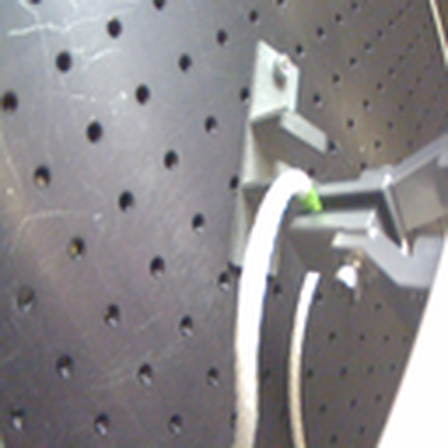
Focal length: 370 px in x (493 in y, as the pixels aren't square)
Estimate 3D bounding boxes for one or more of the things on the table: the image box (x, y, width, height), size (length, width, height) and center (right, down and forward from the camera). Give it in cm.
gray metal bracket: [231, 42, 95, 224]; [8.5, 3.0, 2.8]; [2.7, -2.5, 17.0] cm

